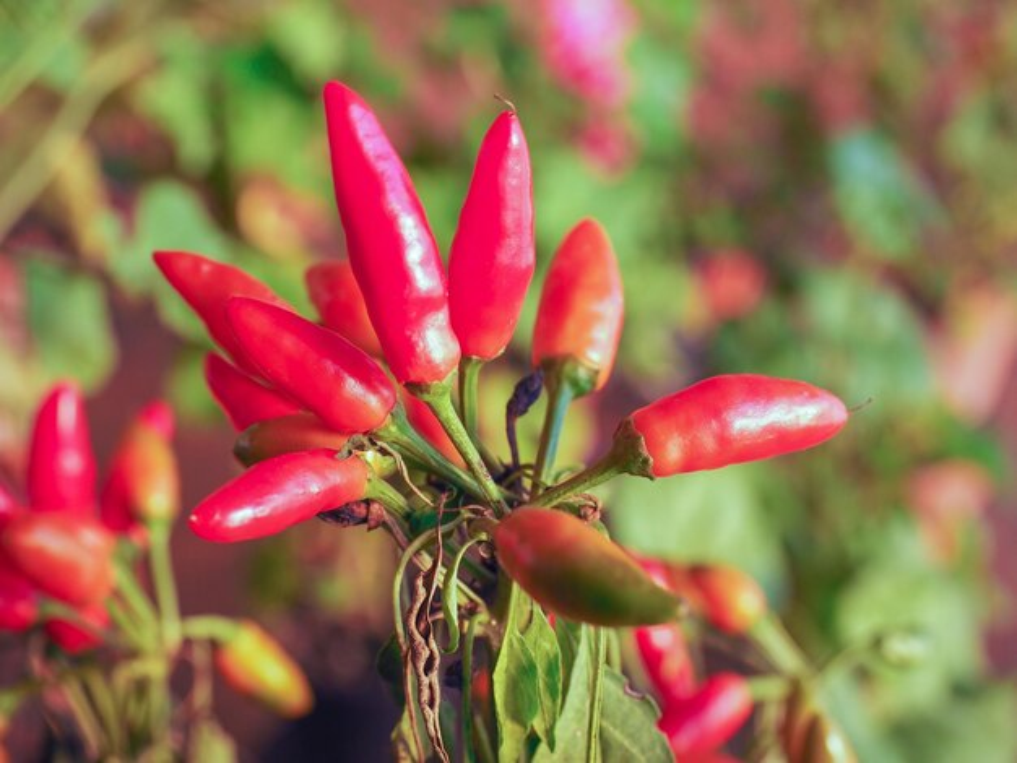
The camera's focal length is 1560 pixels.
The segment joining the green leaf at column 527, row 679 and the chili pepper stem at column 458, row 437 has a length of 4 cm.
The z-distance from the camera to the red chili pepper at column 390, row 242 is 28 cm.
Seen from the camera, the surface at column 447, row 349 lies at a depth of 28 cm.
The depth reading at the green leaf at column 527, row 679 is 26 cm.
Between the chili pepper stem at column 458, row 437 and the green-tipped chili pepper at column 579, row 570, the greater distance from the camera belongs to the chili pepper stem.
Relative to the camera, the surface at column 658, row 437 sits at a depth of 28 cm.
